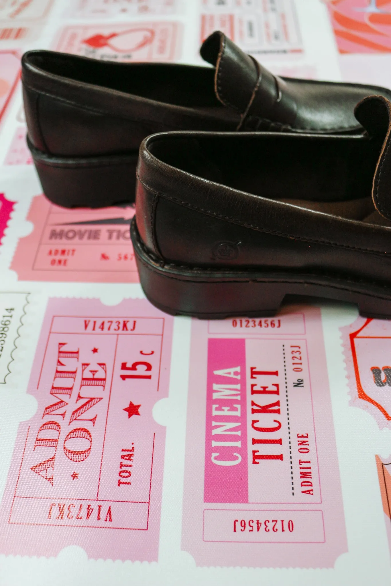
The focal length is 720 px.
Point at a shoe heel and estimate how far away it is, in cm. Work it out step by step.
Location: (203, 289)
Edge pixels: (139, 273), (277, 309)
Size in pixels = sqrt((277 - 139)^2 + (309 - 273)^2) = 143 px
Actual size ≈ 7.0 cm
Depth = focal length * actual size / size in pixels = 720 * 7.0 / 143 = 35.2 cm
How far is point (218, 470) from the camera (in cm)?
32.0
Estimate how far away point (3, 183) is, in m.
0.433
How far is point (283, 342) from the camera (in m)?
0.354
